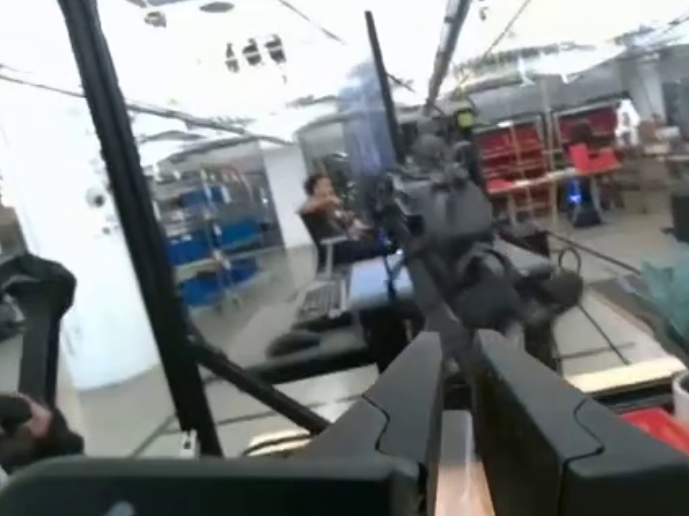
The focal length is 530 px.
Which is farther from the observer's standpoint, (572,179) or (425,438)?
(572,179)

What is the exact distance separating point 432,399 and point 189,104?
15.725ft

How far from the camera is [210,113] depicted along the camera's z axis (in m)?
4.533

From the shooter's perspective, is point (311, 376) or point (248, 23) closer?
point (311, 376)

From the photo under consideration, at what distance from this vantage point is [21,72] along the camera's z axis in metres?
4.158

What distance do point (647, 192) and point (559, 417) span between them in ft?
16.497

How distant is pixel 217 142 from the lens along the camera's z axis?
4.563 m

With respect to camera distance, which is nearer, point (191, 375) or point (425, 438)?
point (425, 438)

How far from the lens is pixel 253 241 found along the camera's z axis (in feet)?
15.156

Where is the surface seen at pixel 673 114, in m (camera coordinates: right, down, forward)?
(2.769, -1.212, 4.166)

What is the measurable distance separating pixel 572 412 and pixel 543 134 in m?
4.892

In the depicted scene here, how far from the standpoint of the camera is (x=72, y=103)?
14.309ft

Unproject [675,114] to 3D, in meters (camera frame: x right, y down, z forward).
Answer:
(2.780, -1.211, 4.160)

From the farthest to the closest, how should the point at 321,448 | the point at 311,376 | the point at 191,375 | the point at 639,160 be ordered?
the point at 639,160
the point at 311,376
the point at 191,375
the point at 321,448

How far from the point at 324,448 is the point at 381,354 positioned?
1.114m

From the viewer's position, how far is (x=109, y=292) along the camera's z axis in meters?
4.443

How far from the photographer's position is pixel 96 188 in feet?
14.560

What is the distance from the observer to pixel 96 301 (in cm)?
440.1

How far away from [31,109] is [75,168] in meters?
0.499

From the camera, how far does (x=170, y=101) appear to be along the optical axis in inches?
177.08

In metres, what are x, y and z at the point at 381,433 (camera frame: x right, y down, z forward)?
(0.005, 0.021, 0.064)

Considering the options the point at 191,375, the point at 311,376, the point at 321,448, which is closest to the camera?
the point at 321,448

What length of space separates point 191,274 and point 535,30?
3593 mm
